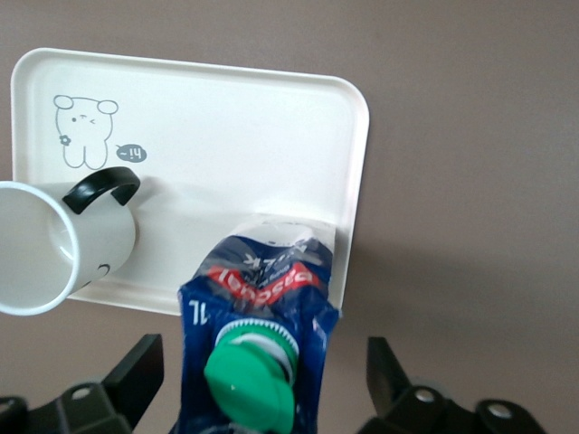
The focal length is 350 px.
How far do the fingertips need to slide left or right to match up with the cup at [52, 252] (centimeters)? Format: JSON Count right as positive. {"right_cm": -19.1}
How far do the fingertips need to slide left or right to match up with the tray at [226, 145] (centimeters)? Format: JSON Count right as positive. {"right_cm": -4.4}
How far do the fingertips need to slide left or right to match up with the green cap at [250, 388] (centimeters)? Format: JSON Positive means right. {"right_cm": -0.3}
